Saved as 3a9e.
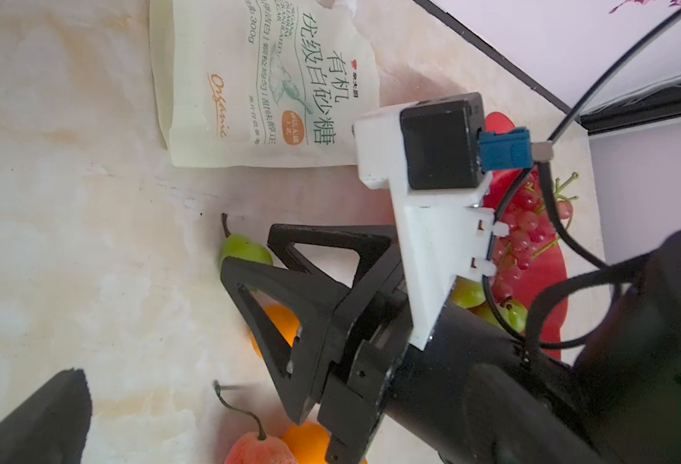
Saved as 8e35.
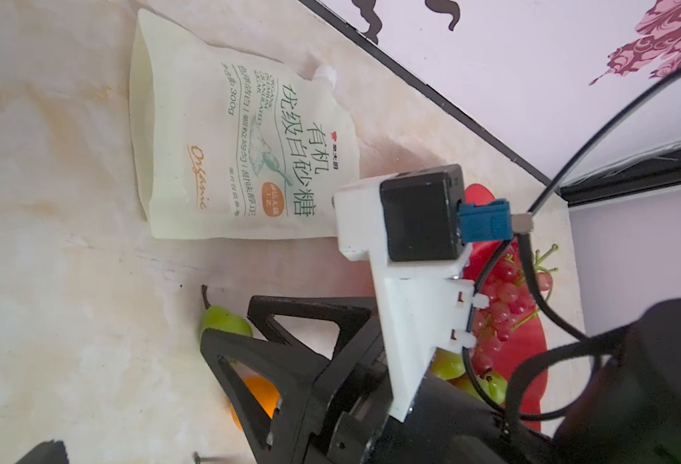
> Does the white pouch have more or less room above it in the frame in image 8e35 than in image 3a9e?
more
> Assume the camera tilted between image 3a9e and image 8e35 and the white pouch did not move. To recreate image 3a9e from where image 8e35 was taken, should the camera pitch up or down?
down
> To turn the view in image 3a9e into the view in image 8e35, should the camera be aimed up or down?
up
